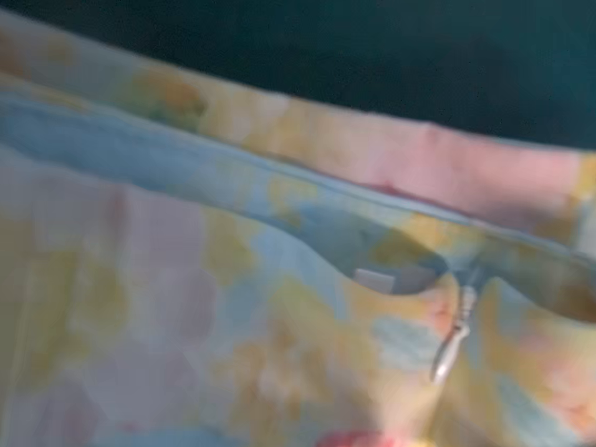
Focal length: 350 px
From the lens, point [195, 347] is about 7.5 cm away.
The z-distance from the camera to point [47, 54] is 7.0 cm.
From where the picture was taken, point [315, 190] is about 7.8 cm away.
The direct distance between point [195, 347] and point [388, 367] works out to 4.5 cm.
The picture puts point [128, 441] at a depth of 7.4 cm.
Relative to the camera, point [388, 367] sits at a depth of 8.3 cm.
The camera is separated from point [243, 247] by 7.6 cm.
